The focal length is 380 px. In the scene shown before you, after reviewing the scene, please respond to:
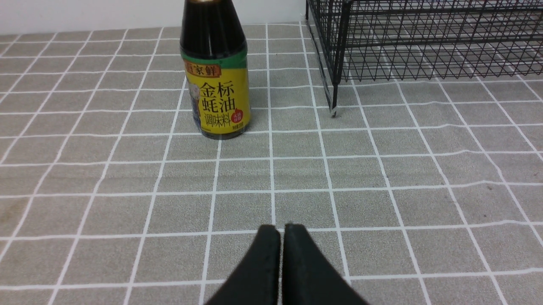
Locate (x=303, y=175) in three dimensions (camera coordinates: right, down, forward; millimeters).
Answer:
(27, 16, 349)

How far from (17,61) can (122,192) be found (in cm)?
31.1

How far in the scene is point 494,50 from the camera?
1.670 feet

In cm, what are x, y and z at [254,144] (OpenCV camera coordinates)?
(-1.8, -1.3, 38.2)

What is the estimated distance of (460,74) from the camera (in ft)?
1.511

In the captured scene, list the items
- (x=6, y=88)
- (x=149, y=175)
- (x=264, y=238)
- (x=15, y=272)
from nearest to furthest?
(x=264, y=238), (x=15, y=272), (x=149, y=175), (x=6, y=88)

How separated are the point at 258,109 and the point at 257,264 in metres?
0.344

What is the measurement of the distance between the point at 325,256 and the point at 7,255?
238 mm

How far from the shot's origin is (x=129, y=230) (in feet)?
0.998

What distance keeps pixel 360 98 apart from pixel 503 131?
14.7 cm

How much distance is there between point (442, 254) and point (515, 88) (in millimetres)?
259

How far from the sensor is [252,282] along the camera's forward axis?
8.1 centimetres

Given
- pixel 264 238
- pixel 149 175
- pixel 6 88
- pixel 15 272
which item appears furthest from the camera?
pixel 6 88

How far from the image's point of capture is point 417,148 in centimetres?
37.4

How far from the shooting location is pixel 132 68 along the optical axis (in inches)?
19.33

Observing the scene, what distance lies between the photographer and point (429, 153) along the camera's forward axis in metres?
0.369

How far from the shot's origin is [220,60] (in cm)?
32.0

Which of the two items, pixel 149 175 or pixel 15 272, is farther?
pixel 149 175

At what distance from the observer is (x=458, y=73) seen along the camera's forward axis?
460 mm

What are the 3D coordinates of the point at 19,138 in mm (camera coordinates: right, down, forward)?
(-257, -19, 391)

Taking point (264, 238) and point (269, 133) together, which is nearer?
point (264, 238)

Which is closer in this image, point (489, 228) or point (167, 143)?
point (489, 228)

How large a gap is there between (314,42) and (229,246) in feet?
1.134
